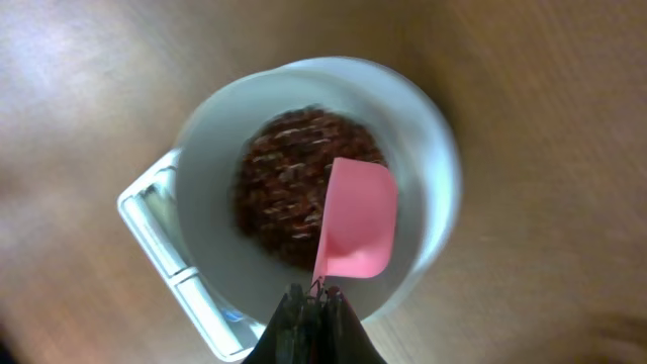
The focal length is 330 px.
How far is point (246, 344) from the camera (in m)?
0.239
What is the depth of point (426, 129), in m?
0.169
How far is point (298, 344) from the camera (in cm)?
6.2
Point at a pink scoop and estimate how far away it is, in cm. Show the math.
Pixel: (360, 208)
Endpoints: (350, 276), (368, 163)
Span in the image = √((368 − 350)² + (276 − 163)²) = 114 px
True span ≈ 4.3 cm
Distance = focal length × true span / span in the image = 330 × 4.3 / 114 = 12.4 cm
